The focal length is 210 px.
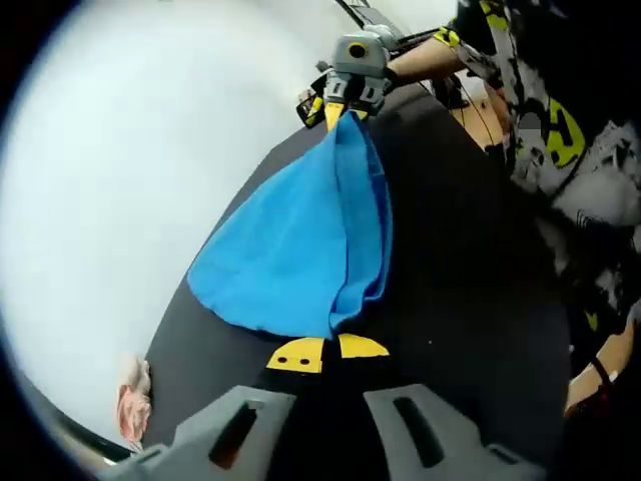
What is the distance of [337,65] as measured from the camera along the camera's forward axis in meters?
0.224

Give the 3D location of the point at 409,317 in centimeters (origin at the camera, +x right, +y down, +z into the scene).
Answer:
(4.8, 4.4, 10.9)

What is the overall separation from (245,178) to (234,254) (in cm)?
63.4

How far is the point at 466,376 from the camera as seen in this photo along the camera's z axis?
0.220 feet

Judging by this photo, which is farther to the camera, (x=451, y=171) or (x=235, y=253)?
(x=235, y=253)

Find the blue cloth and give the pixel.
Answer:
(300, 251)

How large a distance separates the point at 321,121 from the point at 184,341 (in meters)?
0.756

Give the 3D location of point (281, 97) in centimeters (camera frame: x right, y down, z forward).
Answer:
(-26.5, -88.0, 107.6)

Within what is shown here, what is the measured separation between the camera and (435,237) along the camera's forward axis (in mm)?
132

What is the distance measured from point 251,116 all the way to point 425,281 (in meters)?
1.042

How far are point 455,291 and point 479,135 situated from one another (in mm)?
1974

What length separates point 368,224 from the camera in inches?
5.74

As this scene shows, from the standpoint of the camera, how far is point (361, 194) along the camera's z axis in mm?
151

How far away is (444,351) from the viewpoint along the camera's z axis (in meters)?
0.083

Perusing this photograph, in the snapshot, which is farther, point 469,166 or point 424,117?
point 424,117

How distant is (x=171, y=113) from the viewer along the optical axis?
0.514 meters

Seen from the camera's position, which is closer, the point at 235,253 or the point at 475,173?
the point at 475,173

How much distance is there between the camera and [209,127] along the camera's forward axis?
65.4cm
